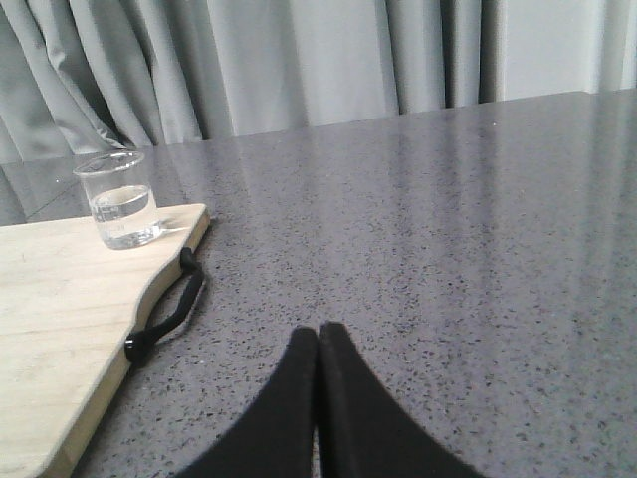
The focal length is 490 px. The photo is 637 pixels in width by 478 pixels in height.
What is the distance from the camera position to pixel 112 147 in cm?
74.2

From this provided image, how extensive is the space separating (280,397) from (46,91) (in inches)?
30.28

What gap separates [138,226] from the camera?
0.36m

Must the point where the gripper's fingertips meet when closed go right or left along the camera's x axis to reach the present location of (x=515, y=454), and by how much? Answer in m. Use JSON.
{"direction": "right", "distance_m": 0.070}

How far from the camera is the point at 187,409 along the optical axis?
222 millimetres

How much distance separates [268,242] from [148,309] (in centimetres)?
10.9

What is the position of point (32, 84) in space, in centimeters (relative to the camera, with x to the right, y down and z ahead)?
(-42.4, -21.0, 71.9)

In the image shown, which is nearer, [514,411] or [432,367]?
[514,411]

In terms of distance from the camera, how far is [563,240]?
319mm

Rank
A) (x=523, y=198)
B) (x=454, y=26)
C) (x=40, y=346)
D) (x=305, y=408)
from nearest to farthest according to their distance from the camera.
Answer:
(x=305, y=408) → (x=40, y=346) → (x=523, y=198) → (x=454, y=26)

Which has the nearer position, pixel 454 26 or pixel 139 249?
pixel 139 249

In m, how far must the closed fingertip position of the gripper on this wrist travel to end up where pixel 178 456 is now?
0.12

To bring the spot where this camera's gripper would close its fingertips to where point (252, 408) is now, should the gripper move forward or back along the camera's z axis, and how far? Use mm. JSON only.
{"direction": "back", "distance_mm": 38}

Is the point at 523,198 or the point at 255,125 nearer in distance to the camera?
the point at 523,198

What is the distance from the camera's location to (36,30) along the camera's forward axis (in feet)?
2.16

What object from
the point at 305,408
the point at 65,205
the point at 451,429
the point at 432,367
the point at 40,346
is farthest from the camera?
the point at 65,205

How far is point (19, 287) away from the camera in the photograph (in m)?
0.33

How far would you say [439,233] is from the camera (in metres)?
0.35

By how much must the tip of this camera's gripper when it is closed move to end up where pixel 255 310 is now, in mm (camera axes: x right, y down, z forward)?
(-41, 17, 176)

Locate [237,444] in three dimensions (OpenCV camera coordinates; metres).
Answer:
(-0.012, 0.030, 0.069)

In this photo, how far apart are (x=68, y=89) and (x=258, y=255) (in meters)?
0.50

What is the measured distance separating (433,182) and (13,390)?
1.139 ft

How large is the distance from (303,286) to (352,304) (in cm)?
4.0

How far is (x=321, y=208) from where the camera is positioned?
426mm

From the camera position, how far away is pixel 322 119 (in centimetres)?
73.1

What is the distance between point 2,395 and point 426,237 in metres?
0.26

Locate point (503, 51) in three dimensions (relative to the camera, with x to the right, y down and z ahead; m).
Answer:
(0.247, -0.242, 0.672)
